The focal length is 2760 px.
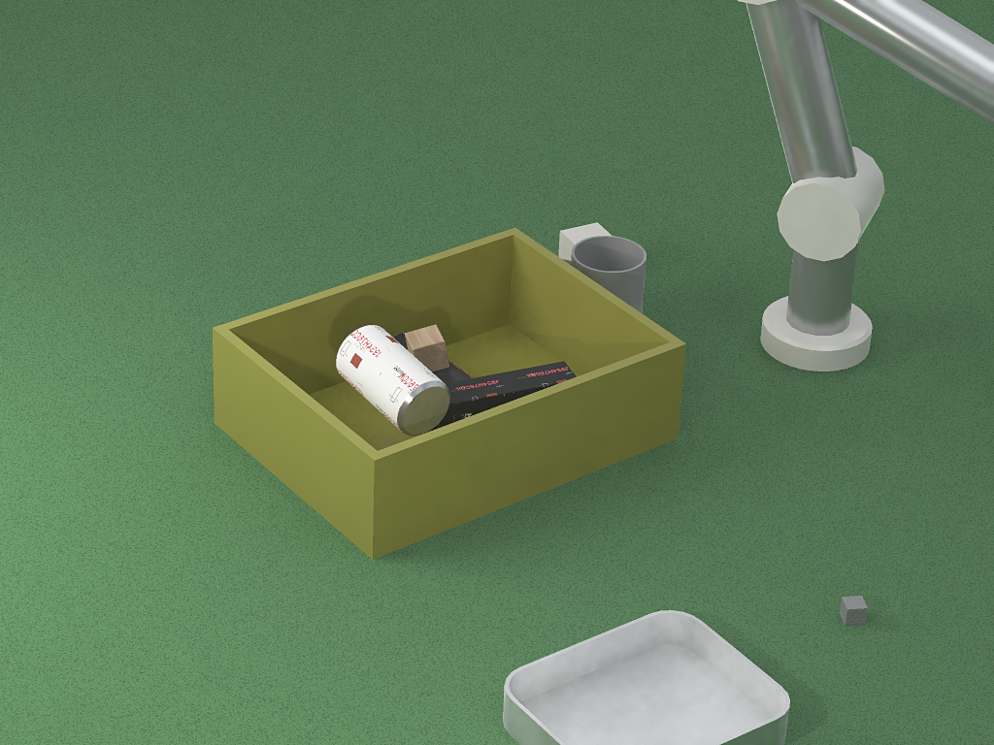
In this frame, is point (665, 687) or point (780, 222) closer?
point (665, 687)

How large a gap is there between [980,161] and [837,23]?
70.1 centimetres

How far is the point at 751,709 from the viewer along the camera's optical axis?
8.481 ft

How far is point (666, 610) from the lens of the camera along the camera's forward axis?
264.7cm

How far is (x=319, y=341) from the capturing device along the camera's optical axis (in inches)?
117.81

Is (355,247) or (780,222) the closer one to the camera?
(780,222)

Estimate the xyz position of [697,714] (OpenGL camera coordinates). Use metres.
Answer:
(0.187, -0.319, -2.576)

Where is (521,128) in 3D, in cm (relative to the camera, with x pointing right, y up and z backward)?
(3.2, 31.7, -358.6)

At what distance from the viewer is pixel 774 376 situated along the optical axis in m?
3.093

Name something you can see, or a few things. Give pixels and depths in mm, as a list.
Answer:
- can (392,380): 2814 mm
- tray (646,691): 2602 mm

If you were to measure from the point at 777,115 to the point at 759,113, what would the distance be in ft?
2.156

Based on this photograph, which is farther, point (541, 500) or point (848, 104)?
point (848, 104)

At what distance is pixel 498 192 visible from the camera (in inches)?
135.26

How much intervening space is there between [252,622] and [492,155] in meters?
1.018

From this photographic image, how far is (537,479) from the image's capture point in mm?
2867

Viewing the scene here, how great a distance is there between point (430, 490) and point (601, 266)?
0.502 m

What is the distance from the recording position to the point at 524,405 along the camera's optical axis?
2.803 metres

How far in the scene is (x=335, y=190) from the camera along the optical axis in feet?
11.232
